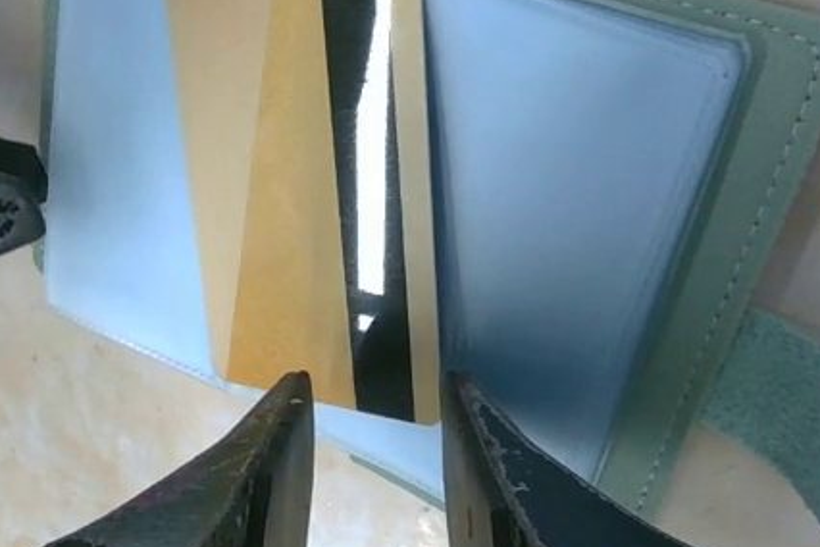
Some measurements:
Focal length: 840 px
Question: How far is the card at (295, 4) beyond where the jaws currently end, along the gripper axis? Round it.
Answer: 0.04 m.

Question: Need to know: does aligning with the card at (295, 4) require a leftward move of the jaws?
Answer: Yes.

